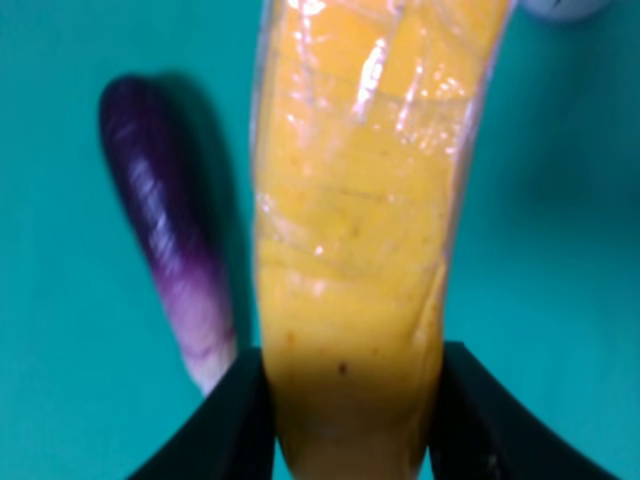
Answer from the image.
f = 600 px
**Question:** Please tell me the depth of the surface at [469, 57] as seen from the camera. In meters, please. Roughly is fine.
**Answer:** 0.10

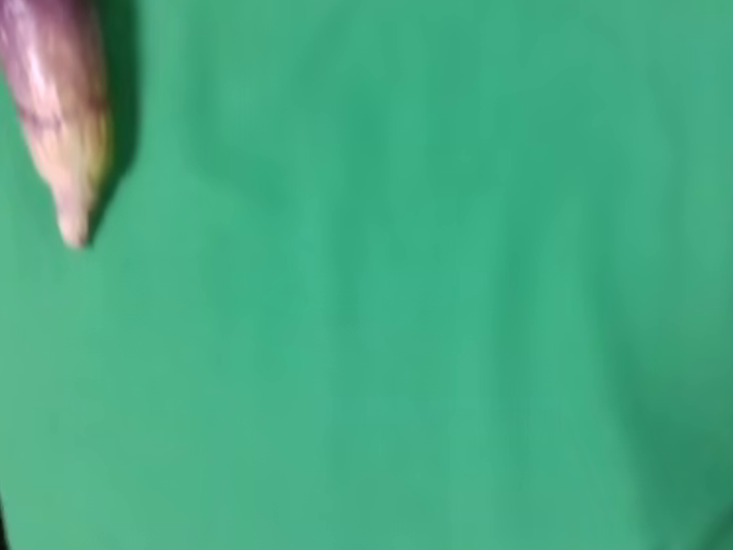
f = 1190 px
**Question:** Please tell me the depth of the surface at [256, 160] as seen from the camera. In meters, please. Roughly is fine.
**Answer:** 0.41

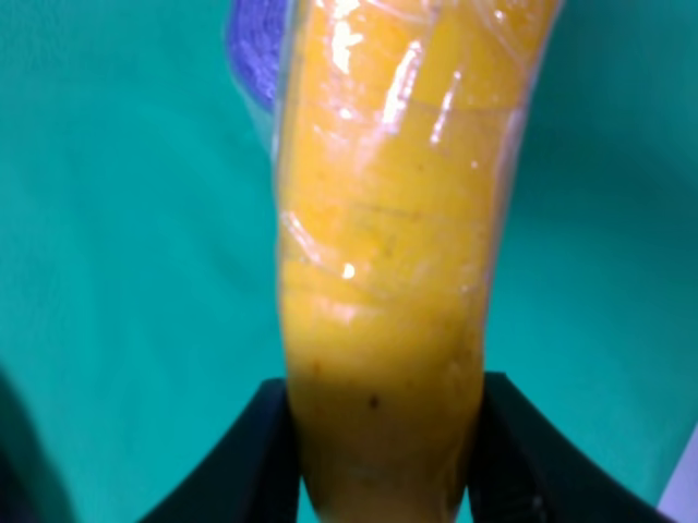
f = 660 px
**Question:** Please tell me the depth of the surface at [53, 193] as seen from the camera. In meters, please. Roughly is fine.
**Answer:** 0.31

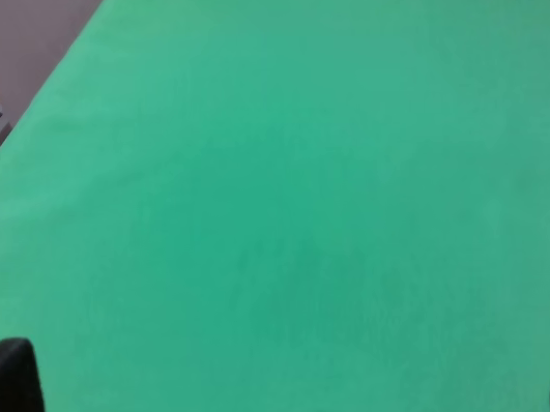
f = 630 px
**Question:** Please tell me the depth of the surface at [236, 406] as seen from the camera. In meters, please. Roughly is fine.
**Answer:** 0.33

